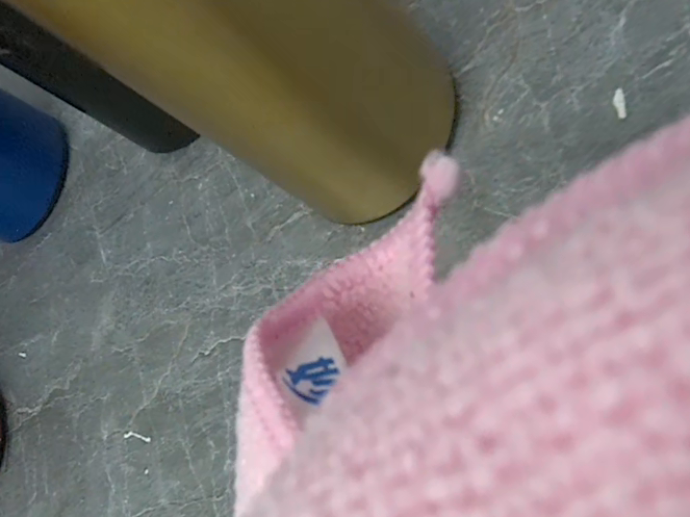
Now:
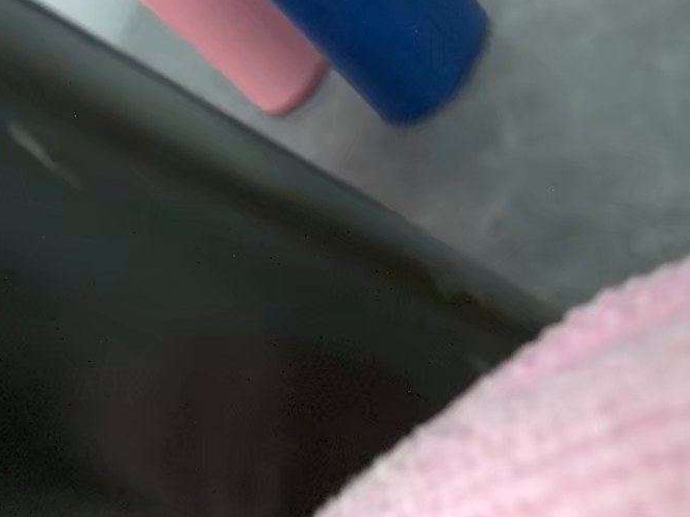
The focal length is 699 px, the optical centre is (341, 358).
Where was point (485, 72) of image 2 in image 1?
[72, 194]
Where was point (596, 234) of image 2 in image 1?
[177, 340]
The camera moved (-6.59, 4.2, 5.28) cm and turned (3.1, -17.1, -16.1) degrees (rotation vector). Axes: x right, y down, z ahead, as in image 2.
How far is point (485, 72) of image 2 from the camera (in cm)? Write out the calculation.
Match in image 1: (72, 194)
Lens distortion: small, but non-square pixels can throw off triangulation
Estimated depth: about 31.1 cm
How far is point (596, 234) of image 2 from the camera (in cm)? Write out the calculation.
Match in image 1: (177, 340)
Lens distortion: small, but non-square pixels can throw off triangulation
Estimated depth: about 23.7 cm
